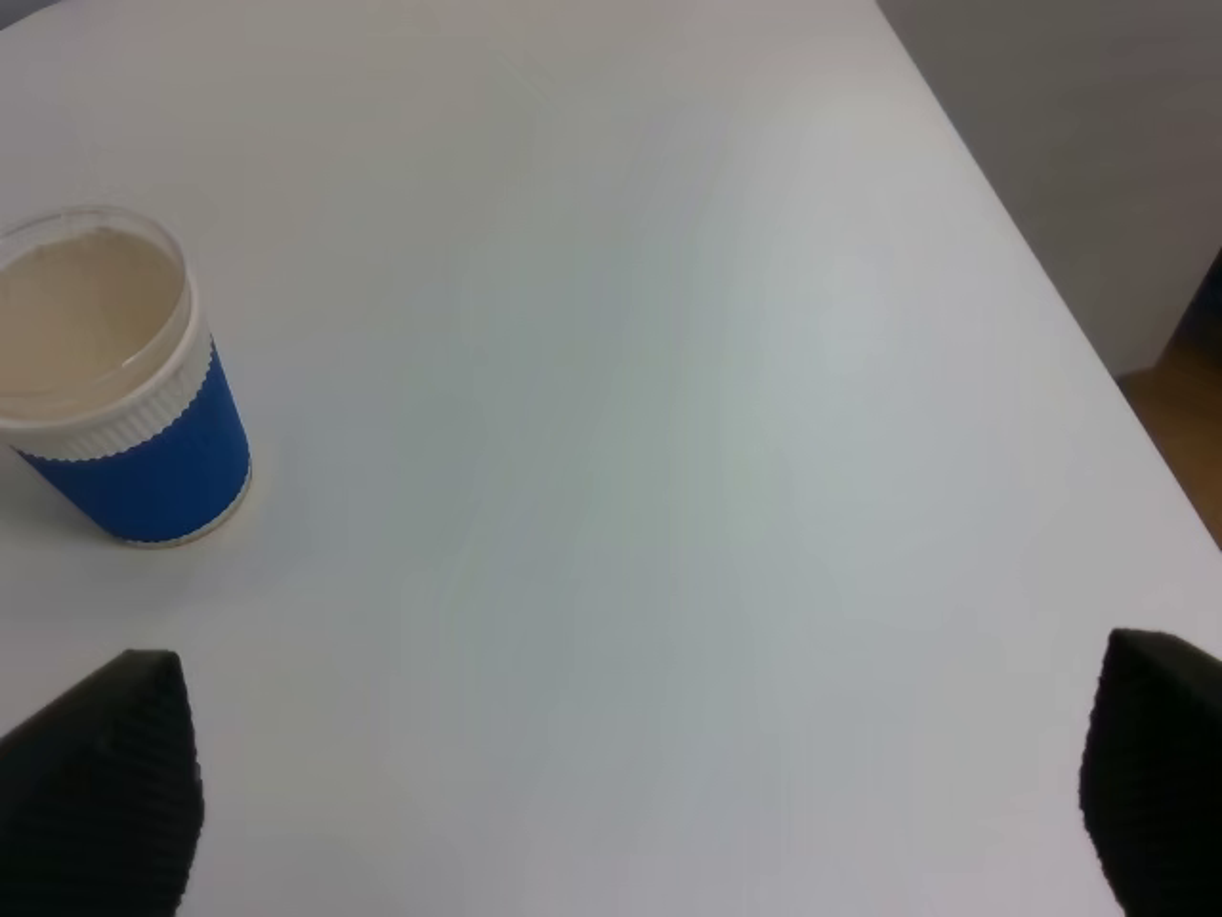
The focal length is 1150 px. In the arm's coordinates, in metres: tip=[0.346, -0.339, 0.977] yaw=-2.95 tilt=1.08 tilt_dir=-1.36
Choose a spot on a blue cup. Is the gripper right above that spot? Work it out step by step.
Blue cup: at (125, 409)
Where the gripper would land: below the image
Error right in the image ~ -0.150 m
Error up in the image ~ 0.176 m
Image right, in the arm's axes = (cos(yaw), sin(yaw)) = (cos(-2.95), sin(-2.95)) = (-0.982, -0.190)
Image up, in the arm's axes = (-sin(yaw), cos(yaw)) = (0.190, -0.982)
Move = error right * image right + error up * image up = -0.150 * (-0.982, -0.190) + 0.176 * (0.190, -0.982) = (0.181, -0.144) m
New position = tip + move = (0.346, -0.339) + (0.181, -0.144) = (0.527, -0.483) m
Length of the move = sqrt(0.181**2 + (-0.144)**2) = 0.231 m
Lined up (within 0.02 m)? 0.231 >= 0.02, so no
